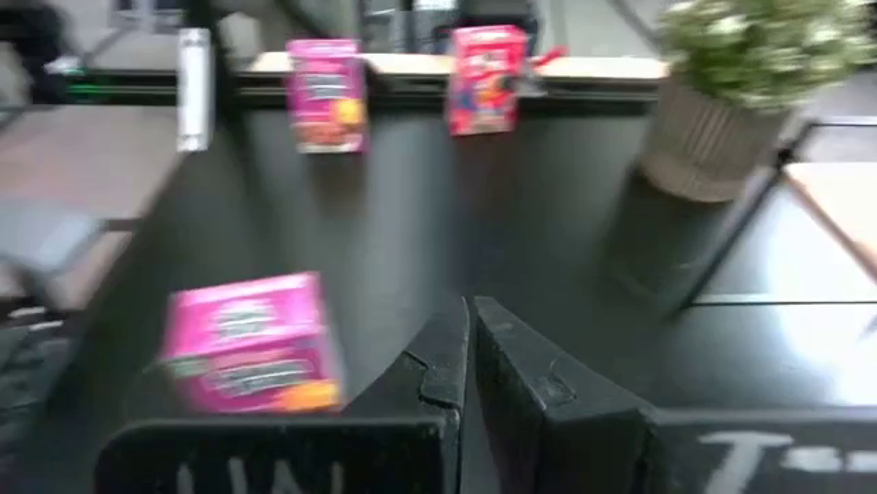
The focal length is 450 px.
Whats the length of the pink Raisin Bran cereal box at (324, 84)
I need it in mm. 122
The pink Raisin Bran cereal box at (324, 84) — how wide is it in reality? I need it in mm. 79
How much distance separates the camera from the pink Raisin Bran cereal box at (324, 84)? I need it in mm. 478
